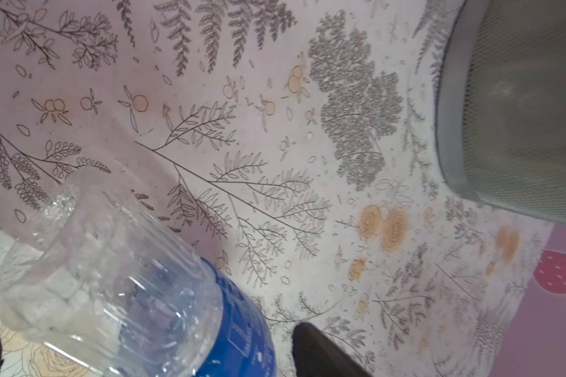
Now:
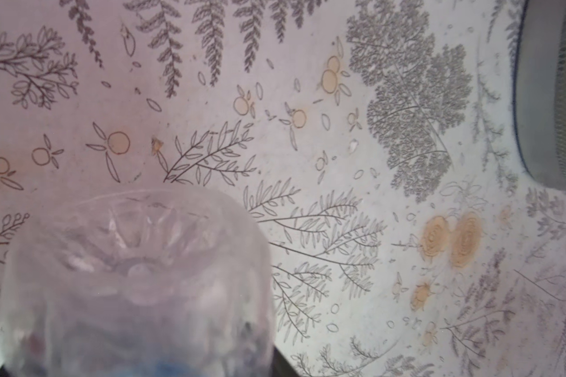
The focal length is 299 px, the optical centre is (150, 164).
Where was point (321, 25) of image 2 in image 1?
[290, 42]
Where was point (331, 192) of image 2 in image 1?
[290, 169]
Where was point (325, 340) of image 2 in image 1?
[279, 289]
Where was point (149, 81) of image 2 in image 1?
[165, 62]
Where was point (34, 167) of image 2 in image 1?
[81, 110]
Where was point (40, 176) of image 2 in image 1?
[84, 117]
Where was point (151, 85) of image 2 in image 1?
[166, 65]
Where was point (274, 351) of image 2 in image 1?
on the gripper
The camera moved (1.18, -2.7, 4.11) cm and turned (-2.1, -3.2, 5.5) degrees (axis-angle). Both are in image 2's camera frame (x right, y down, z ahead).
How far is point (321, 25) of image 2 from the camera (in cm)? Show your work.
Match in image 1: (290, 42)
Lens distortion: small, but non-square pixels can throw off triangulation
Depth by eye ≈ 13.5 cm
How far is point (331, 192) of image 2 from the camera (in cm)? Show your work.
Match in image 1: (290, 169)
Lens distortion: small
With the camera's turn undone = (290, 169) rotated by (2.1, 3.2, -5.5) degrees = (310, 143)
Parallax in y = 143 - 192 = -49 px
Pixels from centre = 143 - 164 = -21 px
Depth = (focal length * move down - pixels from centre * move ahead) / parallax = (299 * (-2.7) - (-21) * 4.11) / (-49) = (-807.3 - (-86.31)) / (-49) = -720.99 / (-49) = 14.7 cm
